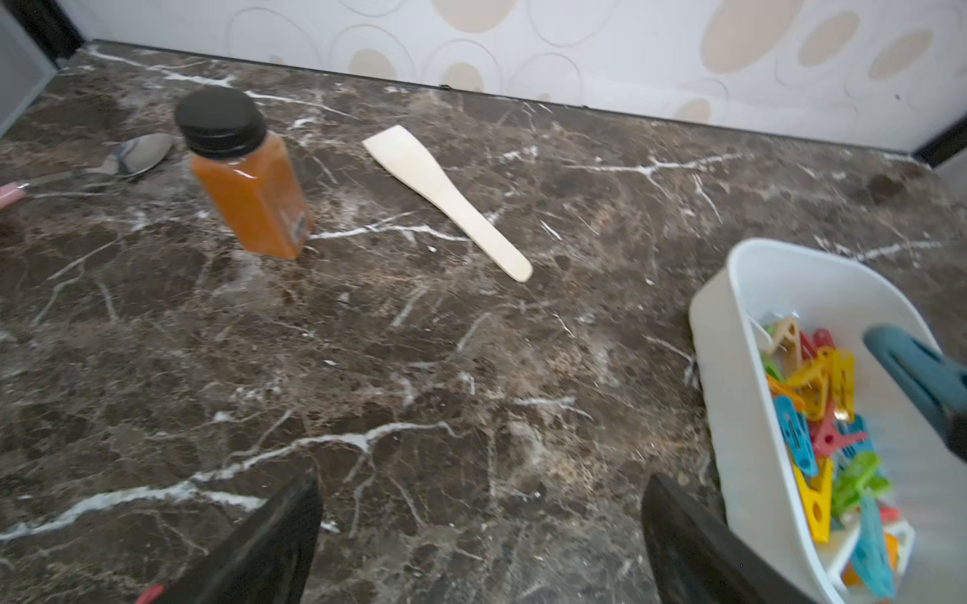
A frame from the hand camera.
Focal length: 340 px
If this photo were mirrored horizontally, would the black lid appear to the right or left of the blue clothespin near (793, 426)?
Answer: right
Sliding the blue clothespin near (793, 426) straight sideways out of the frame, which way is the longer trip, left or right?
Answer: left
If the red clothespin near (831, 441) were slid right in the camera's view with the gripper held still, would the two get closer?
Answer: no
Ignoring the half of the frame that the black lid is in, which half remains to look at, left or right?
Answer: right
